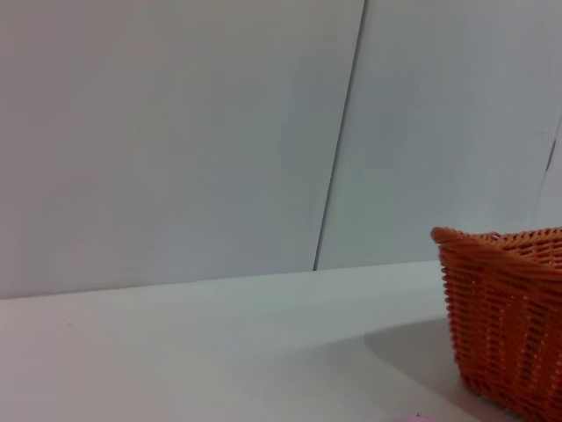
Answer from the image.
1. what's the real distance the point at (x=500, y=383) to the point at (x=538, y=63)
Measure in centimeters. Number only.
40.9
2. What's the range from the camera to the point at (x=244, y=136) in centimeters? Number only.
46.8
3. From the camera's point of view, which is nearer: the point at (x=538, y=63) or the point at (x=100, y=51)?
point at (x=100, y=51)
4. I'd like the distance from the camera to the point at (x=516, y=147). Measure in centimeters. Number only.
65.5
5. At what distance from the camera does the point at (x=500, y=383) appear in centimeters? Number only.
36.8
